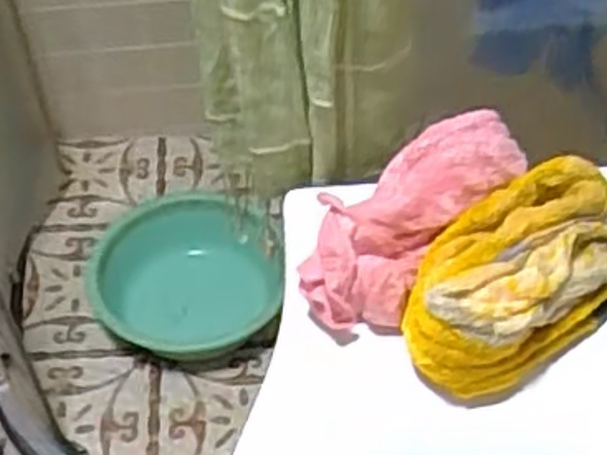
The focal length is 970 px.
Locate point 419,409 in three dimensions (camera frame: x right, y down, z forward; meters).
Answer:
(0.073, 0.114, 0.611)

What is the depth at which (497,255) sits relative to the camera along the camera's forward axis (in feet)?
1.969

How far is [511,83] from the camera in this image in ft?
2.774

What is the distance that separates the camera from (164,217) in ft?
6.225

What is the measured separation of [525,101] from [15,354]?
1.121 meters

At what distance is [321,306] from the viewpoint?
24.65 inches

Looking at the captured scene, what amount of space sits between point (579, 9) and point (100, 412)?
3.614 ft

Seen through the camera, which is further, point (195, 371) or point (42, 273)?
point (42, 273)

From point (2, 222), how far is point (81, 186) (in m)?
0.201

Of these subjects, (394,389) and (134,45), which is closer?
(394,389)

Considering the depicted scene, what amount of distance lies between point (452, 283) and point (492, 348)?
4.6 centimetres

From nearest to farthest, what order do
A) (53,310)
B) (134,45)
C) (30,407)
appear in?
(30,407), (53,310), (134,45)

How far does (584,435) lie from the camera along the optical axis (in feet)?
2.002

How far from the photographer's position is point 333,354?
0.634 metres

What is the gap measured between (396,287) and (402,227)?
0.154 feet

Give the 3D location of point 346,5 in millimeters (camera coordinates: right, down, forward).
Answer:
(29, -151, 666)

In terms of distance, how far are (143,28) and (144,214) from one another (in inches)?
15.06

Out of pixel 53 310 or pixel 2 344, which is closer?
pixel 2 344

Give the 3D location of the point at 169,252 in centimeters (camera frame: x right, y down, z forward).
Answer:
(-25.6, 4.7, 185.4)

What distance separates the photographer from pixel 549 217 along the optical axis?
0.650m

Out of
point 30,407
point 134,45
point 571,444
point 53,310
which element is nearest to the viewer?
point 571,444

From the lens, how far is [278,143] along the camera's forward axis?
2.400ft

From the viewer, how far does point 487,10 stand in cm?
86.3
